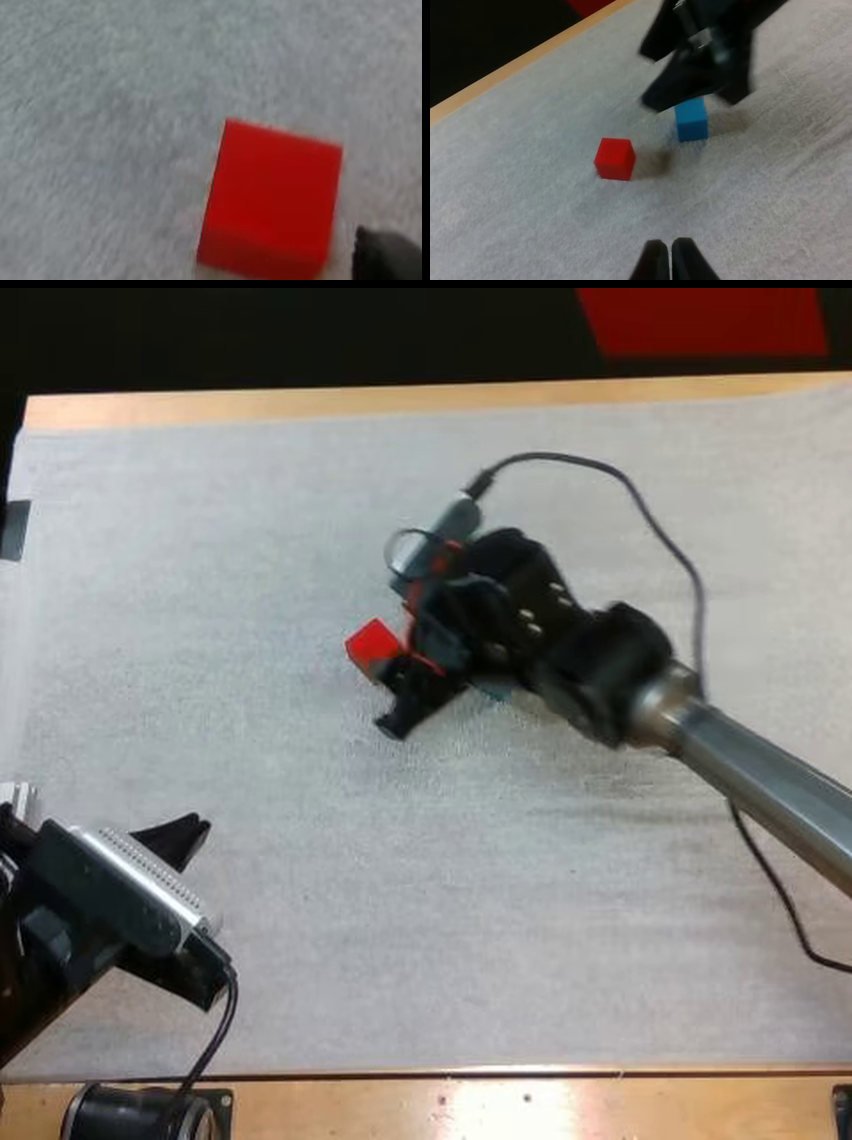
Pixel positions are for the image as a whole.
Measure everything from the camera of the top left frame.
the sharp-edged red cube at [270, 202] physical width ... 0.039 m.
